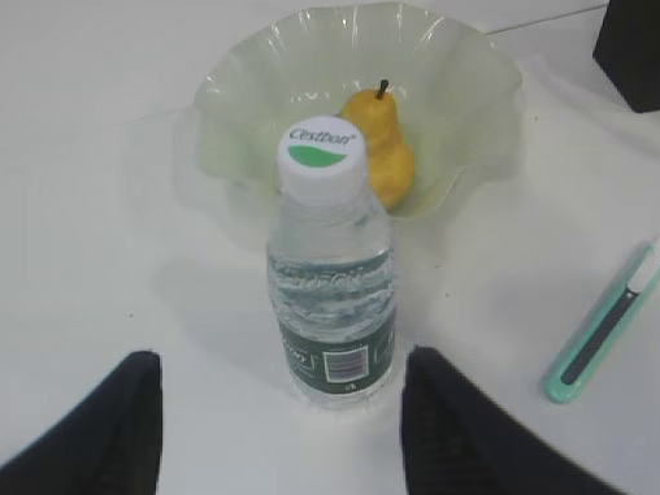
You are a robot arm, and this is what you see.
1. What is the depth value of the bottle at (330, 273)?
25.6 cm
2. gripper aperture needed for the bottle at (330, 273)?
5.3 cm
